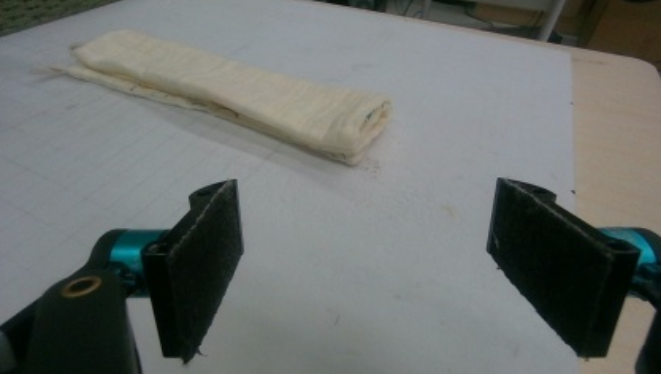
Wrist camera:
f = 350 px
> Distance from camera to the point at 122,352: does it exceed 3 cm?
Yes.
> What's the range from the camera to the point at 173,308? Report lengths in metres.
0.067 m.
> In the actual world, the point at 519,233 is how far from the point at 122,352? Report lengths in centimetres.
9.0 cm.
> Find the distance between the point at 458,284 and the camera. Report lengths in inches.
6.9 in.
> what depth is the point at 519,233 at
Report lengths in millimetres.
89 mm.
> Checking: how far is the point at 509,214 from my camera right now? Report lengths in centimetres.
9.3 cm.
